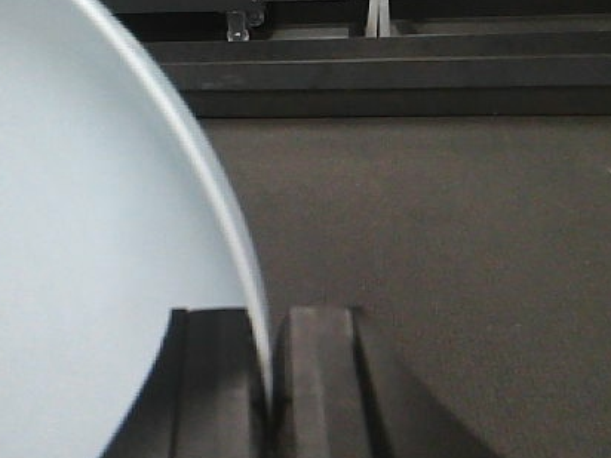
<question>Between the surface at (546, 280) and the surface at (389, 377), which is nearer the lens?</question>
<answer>the surface at (389, 377)</answer>
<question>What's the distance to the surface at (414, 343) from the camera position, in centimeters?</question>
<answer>57.9 cm</answer>
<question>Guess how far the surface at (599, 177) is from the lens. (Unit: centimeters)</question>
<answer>81.2 cm</answer>
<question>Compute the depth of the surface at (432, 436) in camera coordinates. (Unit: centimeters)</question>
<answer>8.1 cm</answer>
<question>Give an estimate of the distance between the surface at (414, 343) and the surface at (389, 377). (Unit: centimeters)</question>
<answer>49.7 cm</answer>
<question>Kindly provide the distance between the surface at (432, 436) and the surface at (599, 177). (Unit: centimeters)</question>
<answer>79.5 cm</answer>
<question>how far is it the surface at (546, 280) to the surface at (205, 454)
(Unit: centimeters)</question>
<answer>60.0 cm</answer>
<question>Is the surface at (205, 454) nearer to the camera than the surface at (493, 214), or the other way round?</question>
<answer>the surface at (205, 454)</answer>
